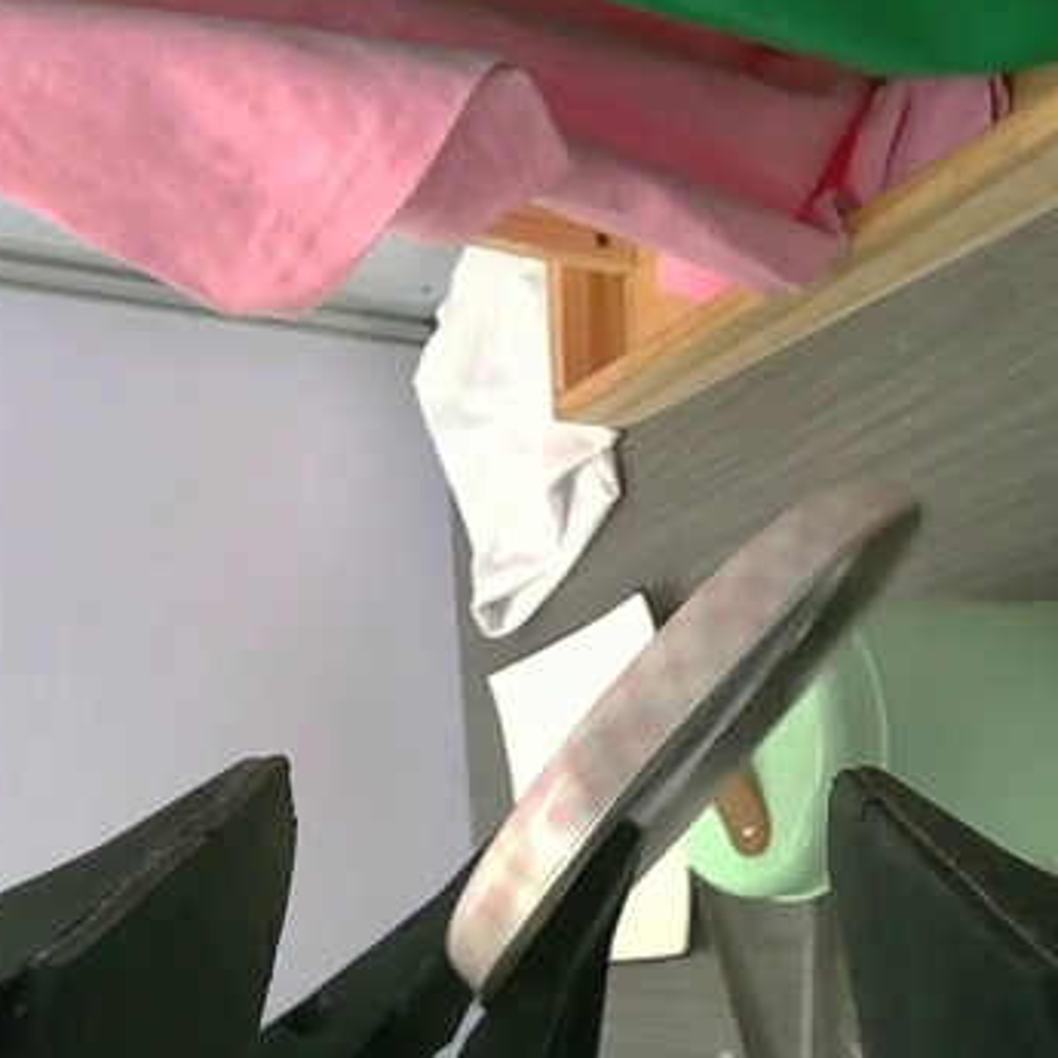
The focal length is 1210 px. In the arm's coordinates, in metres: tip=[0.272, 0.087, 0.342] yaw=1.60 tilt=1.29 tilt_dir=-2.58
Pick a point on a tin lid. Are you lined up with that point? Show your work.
Tin lid: pixel (737, 654)
Going straight down, the gripper lands: right of the image
Offset right in the image ≈ -0.023 m
Offset up in the image ≈ 0.021 m
Image right, in the arm's axes = (cos(yaw), sin(yaw)) = (cos(1.60), sin(1.60)) = (-0.029, 1.000)
Image up, in the arm's axes = (-sin(yaw), cos(yaw)) = (-1.000, -0.029)
Move = offset right · image right + offset up · image up = -0.023 · (-0.029, 1.000) + 0.021 · (-1.000, -0.029) = (-0.020, -0.024) m
Target = tip + move = (0.272, 0.087) + (-0.020, -0.024) = (0.252, 0.063) m
Length of the move = √((-0.020)² + (-0.024)²) = 0.031 m
Lined up (within 0.02 m)? 0.031 ≥ 0.02, so no
